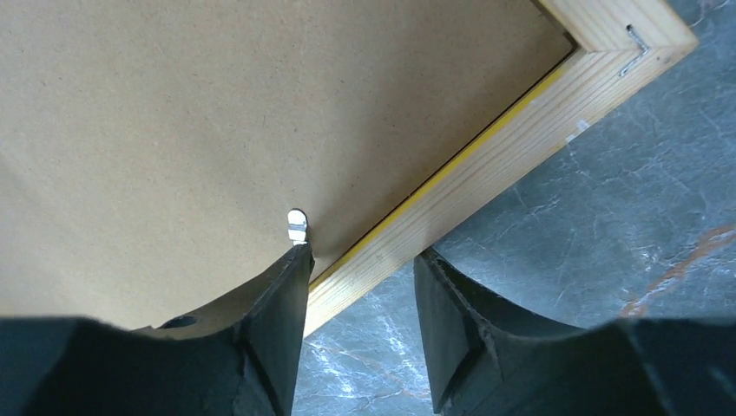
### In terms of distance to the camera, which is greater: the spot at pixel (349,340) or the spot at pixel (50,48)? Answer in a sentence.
For the spot at pixel (349,340) versus the spot at pixel (50,48), the deeper object is the spot at pixel (349,340).

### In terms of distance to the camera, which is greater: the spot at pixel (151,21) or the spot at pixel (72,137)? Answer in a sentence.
For the spot at pixel (151,21) versus the spot at pixel (72,137), the deeper object is the spot at pixel (72,137).

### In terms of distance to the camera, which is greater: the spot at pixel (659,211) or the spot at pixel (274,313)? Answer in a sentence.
For the spot at pixel (659,211) versus the spot at pixel (274,313), the deeper object is the spot at pixel (659,211).

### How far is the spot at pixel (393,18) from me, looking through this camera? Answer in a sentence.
From the viewpoint of this photo, the spot at pixel (393,18) is 4.1 inches away.

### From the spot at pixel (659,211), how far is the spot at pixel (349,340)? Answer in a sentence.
The vector from the spot at pixel (659,211) to the spot at pixel (349,340) has a length of 5.7 inches.

